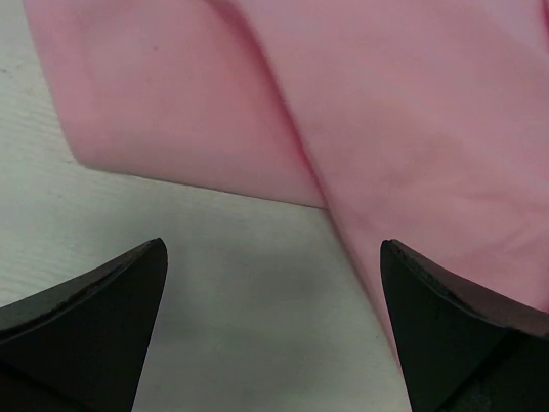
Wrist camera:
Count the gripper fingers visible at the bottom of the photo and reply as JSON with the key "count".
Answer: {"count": 2}
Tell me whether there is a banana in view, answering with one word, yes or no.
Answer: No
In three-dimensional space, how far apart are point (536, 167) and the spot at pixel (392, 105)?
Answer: roughly 104 mm
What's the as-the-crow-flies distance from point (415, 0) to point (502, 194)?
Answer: roughly 121 mm
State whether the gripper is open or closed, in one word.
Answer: Open
